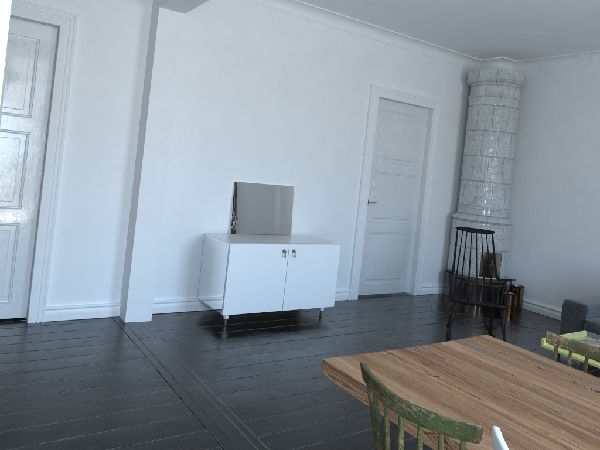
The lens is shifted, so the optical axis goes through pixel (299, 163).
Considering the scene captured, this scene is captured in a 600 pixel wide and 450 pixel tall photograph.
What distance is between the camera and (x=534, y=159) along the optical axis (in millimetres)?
6438

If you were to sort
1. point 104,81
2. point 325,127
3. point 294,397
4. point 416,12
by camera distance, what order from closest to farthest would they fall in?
1. point 294,397
2. point 104,81
3. point 416,12
4. point 325,127

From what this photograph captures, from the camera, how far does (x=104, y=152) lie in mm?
4319

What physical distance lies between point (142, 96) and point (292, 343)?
2.45 m

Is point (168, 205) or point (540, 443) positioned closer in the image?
point (540, 443)

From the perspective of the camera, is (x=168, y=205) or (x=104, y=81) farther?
(x=168, y=205)

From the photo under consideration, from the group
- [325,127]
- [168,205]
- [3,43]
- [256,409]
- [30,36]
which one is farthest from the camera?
[325,127]

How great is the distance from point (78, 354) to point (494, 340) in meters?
2.72

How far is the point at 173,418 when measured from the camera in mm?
2836

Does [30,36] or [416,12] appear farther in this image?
[416,12]

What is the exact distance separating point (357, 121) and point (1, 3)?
14.0ft

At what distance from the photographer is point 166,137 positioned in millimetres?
4404

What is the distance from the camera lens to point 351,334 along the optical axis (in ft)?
15.2

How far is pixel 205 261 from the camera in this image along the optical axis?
4.78 metres

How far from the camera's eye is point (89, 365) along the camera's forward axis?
340 cm

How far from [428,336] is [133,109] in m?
3.38

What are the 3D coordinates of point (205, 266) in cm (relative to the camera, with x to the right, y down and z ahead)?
(-87, 95, 476)

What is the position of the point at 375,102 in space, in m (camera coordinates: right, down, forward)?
(0.87, -0.70, 5.93)

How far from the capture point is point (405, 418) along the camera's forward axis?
147 centimetres

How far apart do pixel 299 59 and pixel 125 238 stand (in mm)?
2460

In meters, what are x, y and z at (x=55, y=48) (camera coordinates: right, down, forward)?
(-1.95, -0.92, 4.12)

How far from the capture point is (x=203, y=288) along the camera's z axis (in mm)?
4759

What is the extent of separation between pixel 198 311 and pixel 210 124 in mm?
1757
